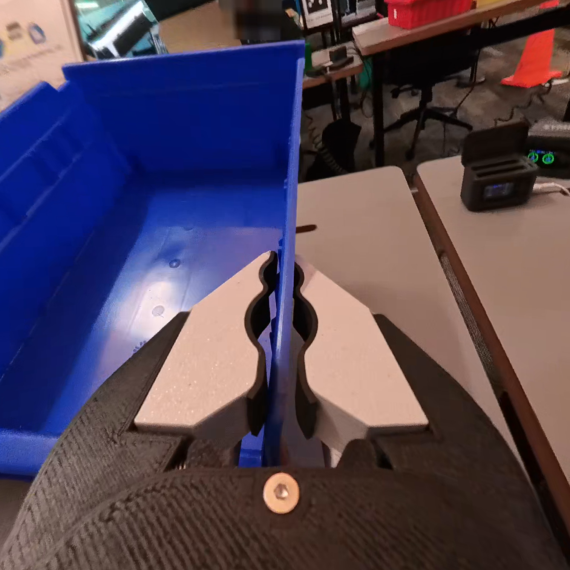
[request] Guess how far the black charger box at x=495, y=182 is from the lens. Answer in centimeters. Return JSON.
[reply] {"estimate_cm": 39.4}
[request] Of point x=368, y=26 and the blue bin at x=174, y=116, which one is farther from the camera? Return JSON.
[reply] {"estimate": "point x=368, y=26"}
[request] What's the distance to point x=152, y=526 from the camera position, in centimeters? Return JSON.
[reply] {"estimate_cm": 4.6}
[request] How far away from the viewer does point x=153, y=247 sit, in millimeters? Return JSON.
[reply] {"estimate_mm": 261}
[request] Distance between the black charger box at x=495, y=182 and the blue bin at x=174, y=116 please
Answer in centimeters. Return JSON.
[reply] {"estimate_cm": 39.3}
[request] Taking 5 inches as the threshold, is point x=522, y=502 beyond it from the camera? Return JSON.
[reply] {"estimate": false}
